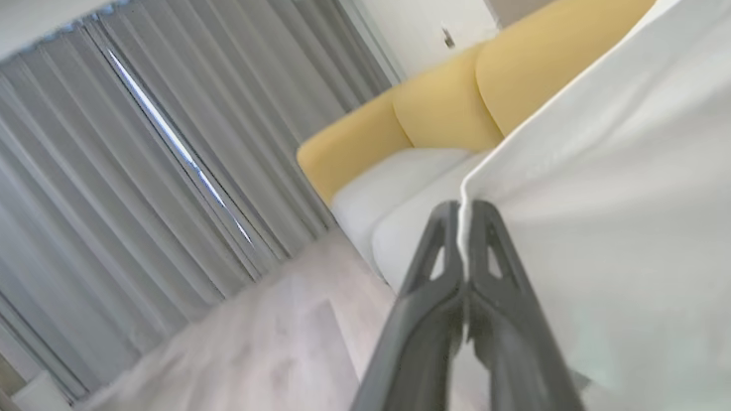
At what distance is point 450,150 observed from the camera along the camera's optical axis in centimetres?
198.2

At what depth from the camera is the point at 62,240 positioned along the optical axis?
348.1cm

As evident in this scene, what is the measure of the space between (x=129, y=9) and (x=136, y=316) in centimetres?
202.1

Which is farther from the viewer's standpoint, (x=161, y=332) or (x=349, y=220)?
(x=161, y=332)

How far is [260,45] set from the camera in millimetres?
3528

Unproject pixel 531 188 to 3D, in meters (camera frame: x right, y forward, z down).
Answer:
(0.039, 0.109, -0.004)

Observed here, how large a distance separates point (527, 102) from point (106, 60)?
2.995 meters

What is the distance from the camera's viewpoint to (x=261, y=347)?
2.363 meters

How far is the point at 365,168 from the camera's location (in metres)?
2.818

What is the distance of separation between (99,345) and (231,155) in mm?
1503

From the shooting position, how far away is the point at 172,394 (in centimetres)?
253.0

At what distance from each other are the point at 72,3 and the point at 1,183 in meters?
1.196

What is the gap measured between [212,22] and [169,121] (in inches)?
28.84

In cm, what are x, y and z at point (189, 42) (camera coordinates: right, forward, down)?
(-115.8, 345.1, -110.2)

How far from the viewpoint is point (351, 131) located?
9.088ft

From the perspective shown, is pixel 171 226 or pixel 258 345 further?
pixel 171 226

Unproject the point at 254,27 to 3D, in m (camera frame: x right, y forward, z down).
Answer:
(-0.761, 3.509, -1.249)

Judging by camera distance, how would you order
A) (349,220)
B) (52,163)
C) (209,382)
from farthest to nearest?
(52,163) > (209,382) > (349,220)

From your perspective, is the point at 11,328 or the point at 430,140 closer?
the point at 430,140

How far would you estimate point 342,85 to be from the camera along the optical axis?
365.0 cm

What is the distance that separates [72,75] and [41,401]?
191.5 centimetres

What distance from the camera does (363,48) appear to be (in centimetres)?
364.9

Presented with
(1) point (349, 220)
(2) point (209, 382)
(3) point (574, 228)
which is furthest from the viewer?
(2) point (209, 382)
